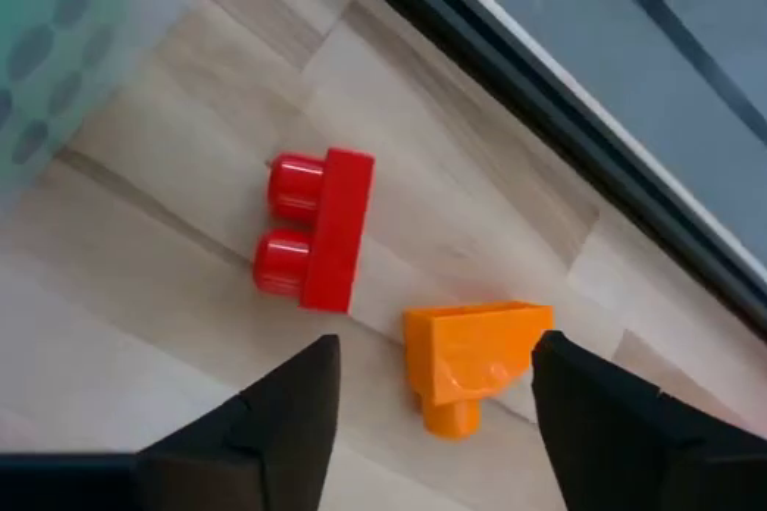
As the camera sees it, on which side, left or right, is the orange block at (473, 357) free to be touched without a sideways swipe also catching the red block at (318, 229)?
right
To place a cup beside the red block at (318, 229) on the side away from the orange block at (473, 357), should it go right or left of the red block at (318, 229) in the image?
left
